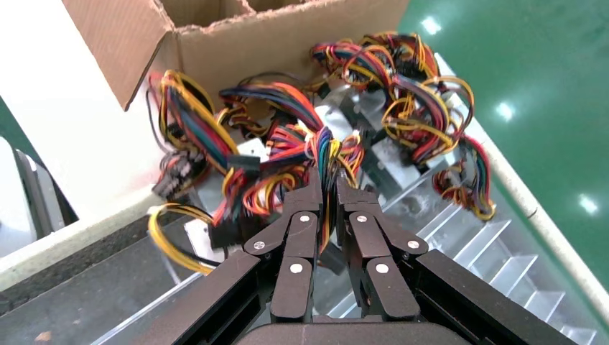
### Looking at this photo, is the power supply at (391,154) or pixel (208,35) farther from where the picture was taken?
the power supply at (391,154)

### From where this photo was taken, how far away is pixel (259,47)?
approx. 35.6 centimeters

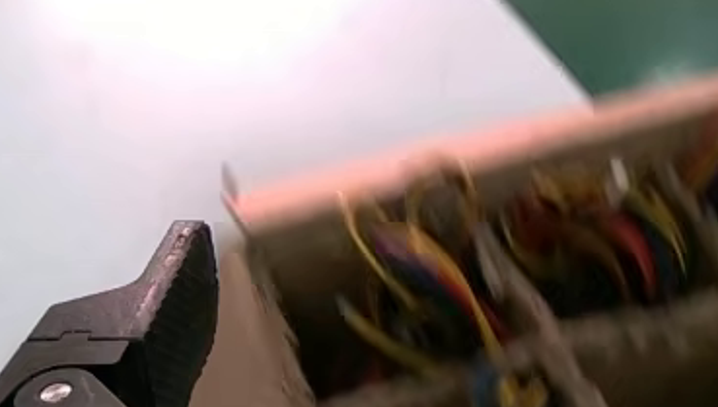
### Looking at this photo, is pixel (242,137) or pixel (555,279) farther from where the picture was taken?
pixel (242,137)

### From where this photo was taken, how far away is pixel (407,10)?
approx. 83.6 centimeters

